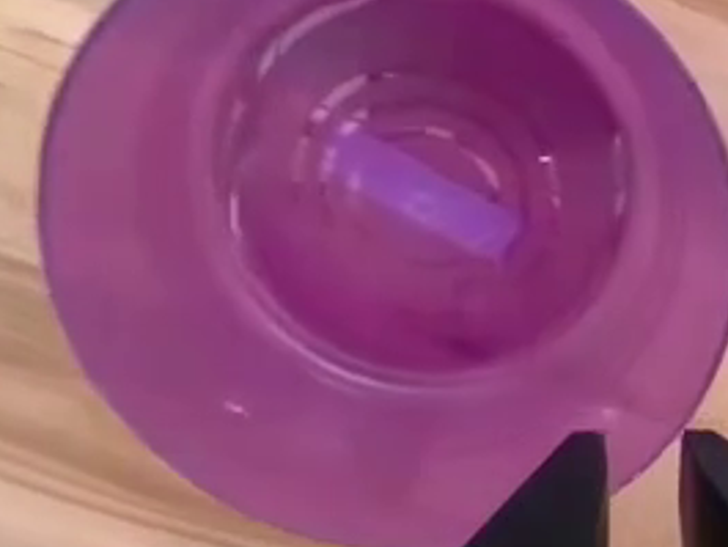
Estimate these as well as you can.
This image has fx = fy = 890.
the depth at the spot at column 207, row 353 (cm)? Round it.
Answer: Looks like 22 centimeters.
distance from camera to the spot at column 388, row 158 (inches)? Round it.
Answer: The depth is 8 inches.
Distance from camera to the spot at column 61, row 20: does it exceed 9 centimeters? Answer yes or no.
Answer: Yes
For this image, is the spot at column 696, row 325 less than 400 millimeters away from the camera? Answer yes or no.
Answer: Yes
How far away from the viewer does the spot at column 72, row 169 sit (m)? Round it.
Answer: Depth: 0.21 meters.
